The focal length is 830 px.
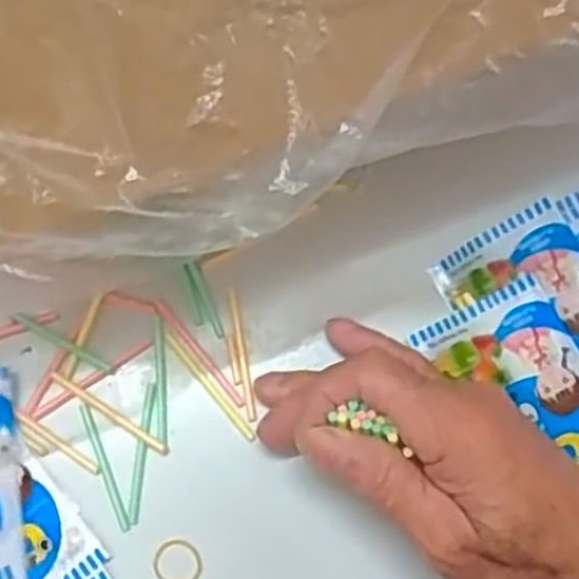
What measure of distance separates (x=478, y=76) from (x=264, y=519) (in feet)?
0.691

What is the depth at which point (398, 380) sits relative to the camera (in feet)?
0.996

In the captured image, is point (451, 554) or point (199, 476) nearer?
point (451, 554)

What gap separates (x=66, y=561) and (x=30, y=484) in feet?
0.123

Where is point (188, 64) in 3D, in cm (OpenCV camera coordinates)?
(-3.1, -6.8, 25.2)

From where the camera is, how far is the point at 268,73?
10.51 inches

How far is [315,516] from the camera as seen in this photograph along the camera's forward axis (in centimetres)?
36.4

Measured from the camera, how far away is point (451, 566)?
301 millimetres

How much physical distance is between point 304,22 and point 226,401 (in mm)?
176

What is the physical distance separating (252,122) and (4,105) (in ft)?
0.258

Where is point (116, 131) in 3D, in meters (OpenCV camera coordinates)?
(-0.055, -0.051, 0.265)

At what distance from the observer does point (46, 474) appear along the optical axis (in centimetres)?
36.1

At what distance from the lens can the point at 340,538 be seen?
1.187 ft

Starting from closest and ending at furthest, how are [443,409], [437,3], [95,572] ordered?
[437,3] < [443,409] < [95,572]

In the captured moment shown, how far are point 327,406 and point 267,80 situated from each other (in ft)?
0.401

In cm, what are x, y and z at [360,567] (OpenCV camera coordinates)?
(3.0, 12.0, 35.9)

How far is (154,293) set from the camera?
38.1 cm

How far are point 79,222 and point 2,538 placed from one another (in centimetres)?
16.8

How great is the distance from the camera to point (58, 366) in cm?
37.3

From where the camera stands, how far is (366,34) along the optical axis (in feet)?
0.839

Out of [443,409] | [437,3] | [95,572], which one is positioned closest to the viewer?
[437,3]

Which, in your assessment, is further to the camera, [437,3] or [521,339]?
[521,339]

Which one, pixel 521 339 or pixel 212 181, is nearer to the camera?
pixel 212 181
